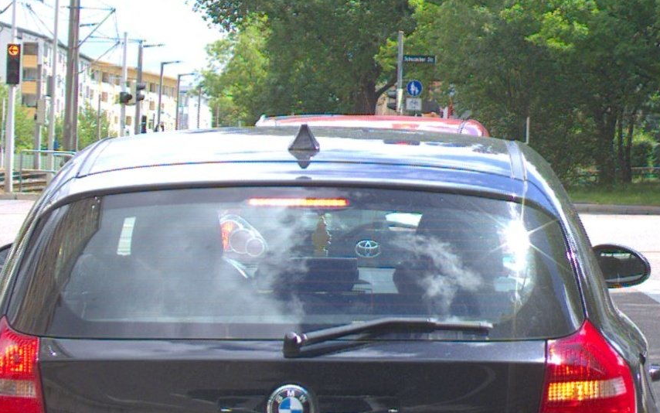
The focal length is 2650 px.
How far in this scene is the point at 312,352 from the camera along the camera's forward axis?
540 centimetres

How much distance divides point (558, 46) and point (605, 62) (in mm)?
1446

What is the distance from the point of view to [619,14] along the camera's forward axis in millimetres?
63595

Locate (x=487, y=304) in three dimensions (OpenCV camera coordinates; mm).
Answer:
(352, 217, 5929)

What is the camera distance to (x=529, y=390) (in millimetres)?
5449

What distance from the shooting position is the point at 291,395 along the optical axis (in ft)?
17.6

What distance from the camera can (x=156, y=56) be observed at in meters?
67.1

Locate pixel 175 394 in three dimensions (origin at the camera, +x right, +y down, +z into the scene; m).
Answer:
(-0.31, 0.37, 5.34)

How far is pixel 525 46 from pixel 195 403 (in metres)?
65.1

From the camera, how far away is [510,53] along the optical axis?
227 ft

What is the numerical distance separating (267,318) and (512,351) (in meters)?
0.65

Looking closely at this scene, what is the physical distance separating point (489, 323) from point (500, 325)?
116mm

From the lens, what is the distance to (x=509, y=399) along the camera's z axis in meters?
5.40

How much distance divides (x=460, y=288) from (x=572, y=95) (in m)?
62.6

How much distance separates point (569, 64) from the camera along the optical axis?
68459 mm

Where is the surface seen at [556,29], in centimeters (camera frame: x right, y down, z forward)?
(595, -461, 6944)

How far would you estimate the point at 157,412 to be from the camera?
17.6 feet
